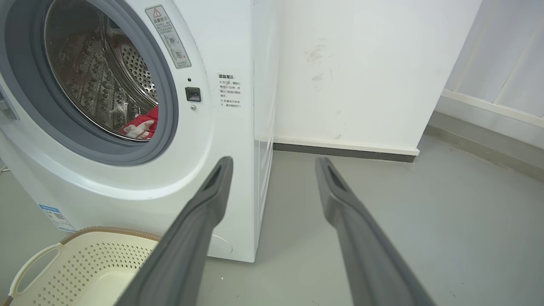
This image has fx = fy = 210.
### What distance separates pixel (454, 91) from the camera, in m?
1.189 metres.

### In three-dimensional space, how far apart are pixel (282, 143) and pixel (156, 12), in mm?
810 millimetres.

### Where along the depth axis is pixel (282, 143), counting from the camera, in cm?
104.2 centimetres.

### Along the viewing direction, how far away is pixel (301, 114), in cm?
96.0 centimetres.

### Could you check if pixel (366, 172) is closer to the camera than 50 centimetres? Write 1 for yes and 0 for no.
0

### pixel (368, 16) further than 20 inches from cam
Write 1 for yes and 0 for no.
1

